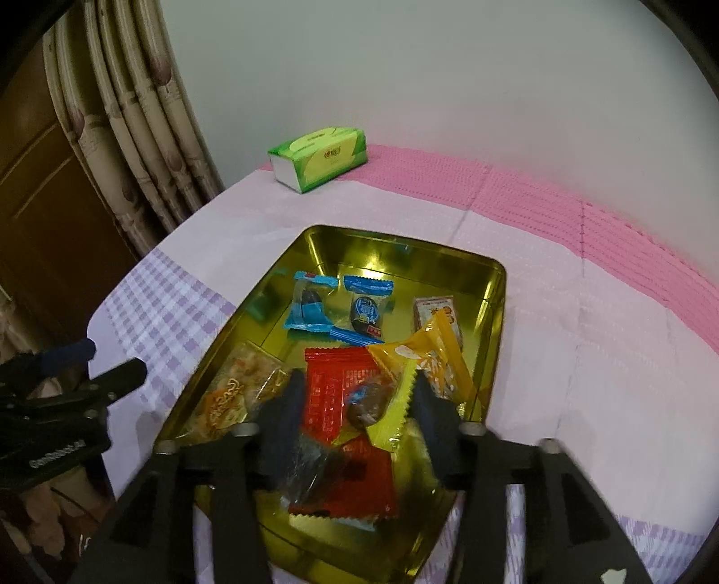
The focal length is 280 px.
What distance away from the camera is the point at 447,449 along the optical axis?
0.229 feet

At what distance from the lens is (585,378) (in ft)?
0.537

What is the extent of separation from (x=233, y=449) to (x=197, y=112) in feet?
3.510

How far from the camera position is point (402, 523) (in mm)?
129

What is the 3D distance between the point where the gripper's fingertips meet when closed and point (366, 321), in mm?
82

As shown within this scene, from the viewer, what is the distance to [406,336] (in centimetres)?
21.5

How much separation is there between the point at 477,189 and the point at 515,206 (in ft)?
0.197

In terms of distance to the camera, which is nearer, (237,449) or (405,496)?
(237,449)

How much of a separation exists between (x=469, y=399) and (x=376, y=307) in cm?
9.9

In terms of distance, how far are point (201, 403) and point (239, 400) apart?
1.27 inches

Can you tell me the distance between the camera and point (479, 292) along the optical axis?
21.9 cm

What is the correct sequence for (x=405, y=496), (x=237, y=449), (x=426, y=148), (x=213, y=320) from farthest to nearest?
(x=426, y=148) > (x=213, y=320) > (x=405, y=496) > (x=237, y=449)

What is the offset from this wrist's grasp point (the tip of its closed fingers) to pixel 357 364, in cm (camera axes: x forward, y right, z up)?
(4.7, -0.1, -0.1)

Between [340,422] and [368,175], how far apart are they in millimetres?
361

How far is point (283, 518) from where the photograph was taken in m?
0.137

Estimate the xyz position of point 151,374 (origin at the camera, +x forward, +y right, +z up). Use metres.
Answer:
(0.218, -0.210, -0.070)

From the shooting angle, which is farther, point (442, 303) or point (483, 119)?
point (483, 119)

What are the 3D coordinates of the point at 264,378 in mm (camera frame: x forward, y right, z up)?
(163, -59, -46)

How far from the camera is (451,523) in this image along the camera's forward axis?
0.126m

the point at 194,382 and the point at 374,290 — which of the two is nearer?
the point at 194,382

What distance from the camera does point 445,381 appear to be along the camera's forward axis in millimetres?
155

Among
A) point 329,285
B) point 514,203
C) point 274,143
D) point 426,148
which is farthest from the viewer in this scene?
point 274,143

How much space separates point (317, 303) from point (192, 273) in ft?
0.675

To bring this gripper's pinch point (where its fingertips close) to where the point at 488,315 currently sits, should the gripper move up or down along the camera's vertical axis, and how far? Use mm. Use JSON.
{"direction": "up", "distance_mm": 28}

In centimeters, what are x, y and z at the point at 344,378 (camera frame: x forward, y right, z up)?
(17.1, -0.8, -4.6)

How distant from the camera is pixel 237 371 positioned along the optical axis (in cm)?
16.8

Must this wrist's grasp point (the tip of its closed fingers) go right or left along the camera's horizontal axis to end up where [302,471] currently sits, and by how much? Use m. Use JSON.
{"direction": "left", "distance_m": 0.027}
